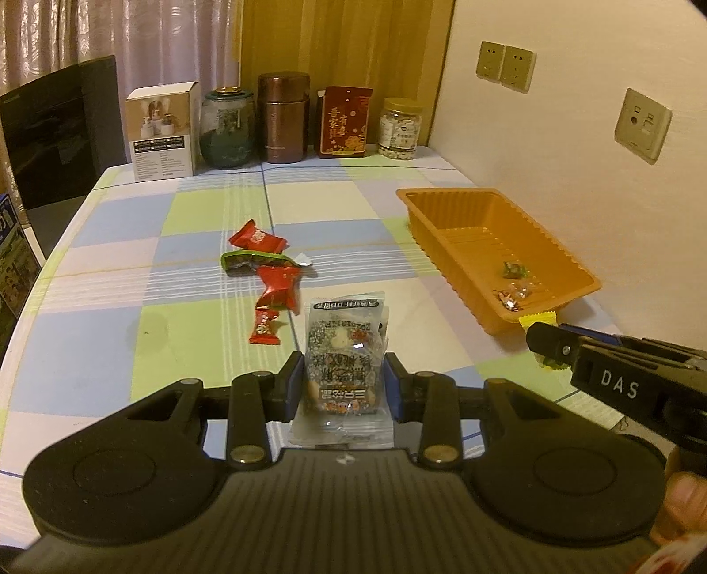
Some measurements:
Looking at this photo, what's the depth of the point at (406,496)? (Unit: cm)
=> 4.9 centimetres
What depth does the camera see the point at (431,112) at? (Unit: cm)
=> 79.4 centimetres
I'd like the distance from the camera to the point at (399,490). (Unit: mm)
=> 50 millimetres
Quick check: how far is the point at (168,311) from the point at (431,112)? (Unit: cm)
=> 79.7 centimetres
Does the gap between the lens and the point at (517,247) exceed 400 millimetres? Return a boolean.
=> true
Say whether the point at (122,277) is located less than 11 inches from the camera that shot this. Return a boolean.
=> false
